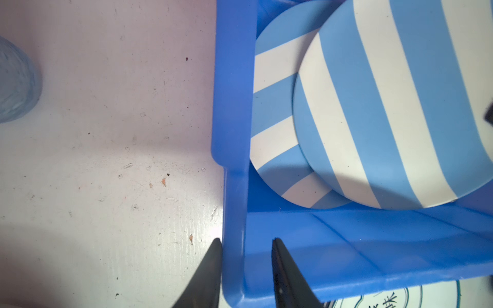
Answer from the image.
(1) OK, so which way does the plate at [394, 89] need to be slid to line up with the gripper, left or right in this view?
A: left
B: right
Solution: A
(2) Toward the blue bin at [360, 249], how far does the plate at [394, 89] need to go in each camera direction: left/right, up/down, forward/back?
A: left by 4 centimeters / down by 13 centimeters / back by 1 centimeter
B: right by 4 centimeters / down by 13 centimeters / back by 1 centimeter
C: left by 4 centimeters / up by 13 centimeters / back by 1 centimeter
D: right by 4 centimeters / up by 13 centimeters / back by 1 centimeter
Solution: A
